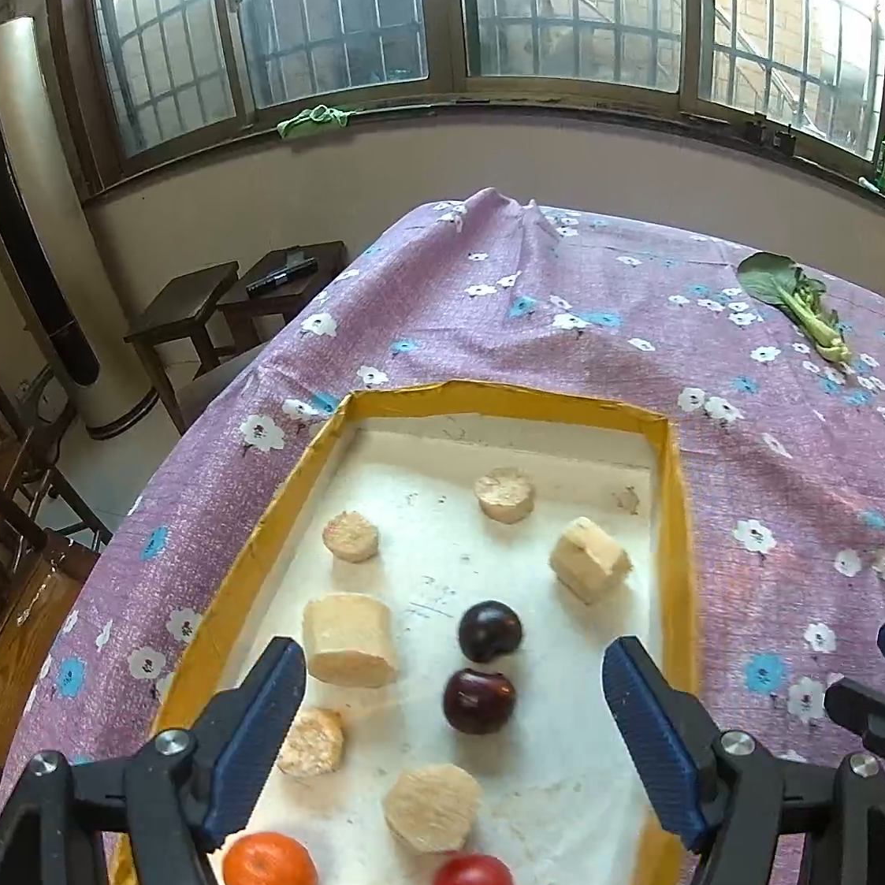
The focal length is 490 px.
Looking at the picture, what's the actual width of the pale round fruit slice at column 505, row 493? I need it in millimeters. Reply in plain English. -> My estimate is 30 millimeters.
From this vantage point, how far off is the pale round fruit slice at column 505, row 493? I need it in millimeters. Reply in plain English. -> Estimated at 246 millimeters.
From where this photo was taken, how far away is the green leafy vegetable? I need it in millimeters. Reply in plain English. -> Approximately 400 millimeters.
